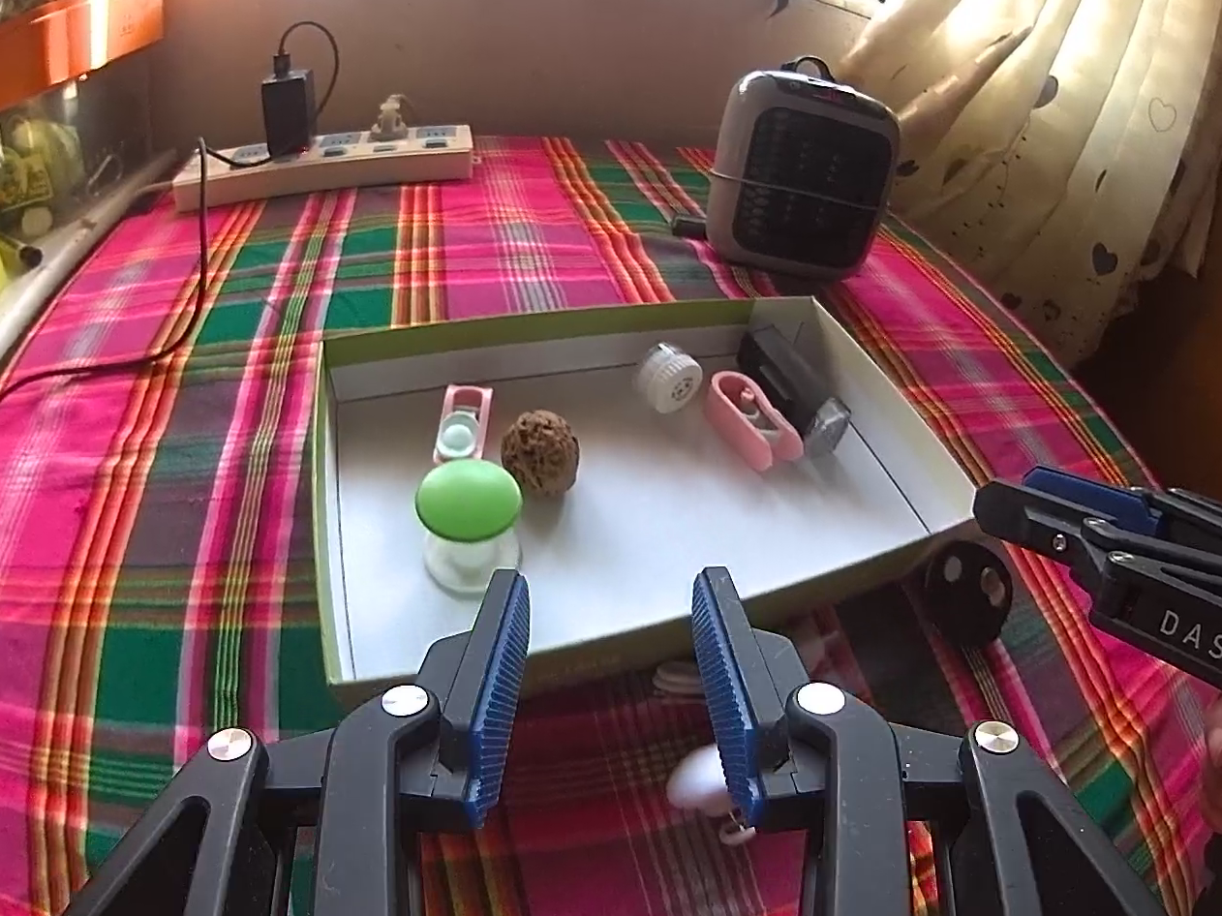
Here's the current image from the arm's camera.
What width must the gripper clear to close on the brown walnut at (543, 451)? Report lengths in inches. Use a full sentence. The brown walnut at (543, 451) is roughly 1.1 inches across.
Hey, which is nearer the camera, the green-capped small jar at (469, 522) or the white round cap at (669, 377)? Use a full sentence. From the camera's viewpoint, the closer of the green-capped small jar at (469, 522) and the white round cap at (669, 377) is the green-capped small jar.
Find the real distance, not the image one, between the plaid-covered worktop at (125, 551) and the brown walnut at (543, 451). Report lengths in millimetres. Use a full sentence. Between the plaid-covered worktop at (125, 551) and the brown walnut at (543, 451), the distance is 174 millimetres.
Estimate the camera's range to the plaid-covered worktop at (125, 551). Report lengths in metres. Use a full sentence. From the viewpoint of this photo, the plaid-covered worktop at (125, 551) is 0.174 metres away.
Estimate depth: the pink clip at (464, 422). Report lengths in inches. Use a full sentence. In camera coordinates, the pink clip at (464, 422) has a depth of 8.5 inches.
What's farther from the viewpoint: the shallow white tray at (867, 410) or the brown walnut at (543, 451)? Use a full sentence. Between the brown walnut at (543, 451) and the shallow white tray at (867, 410), the one that lies farther from the camera is the shallow white tray.
